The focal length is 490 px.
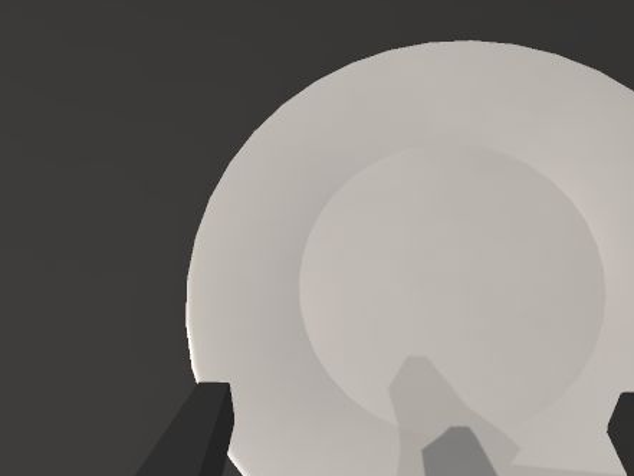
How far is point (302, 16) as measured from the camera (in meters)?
0.263

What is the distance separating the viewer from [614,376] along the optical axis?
0.170 m

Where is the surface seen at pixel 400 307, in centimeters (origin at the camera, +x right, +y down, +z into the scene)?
(3.4, 2.8, 19.9)

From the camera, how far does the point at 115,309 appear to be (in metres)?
0.234

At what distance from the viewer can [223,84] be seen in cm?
26.1

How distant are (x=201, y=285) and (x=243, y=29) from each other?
0.146 meters

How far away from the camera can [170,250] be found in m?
0.237

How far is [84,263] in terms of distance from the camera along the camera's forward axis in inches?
9.67

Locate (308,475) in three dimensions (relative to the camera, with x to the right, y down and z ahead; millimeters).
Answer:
(-3, 85, 179)

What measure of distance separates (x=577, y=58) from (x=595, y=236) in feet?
0.287

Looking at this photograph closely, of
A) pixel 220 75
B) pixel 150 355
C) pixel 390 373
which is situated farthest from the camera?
pixel 220 75

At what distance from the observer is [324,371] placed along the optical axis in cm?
19.7

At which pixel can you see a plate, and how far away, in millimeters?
(469, 278), 195 millimeters

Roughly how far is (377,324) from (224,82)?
150mm

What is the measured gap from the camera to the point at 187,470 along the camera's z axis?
96 mm

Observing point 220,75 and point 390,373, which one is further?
point 220,75
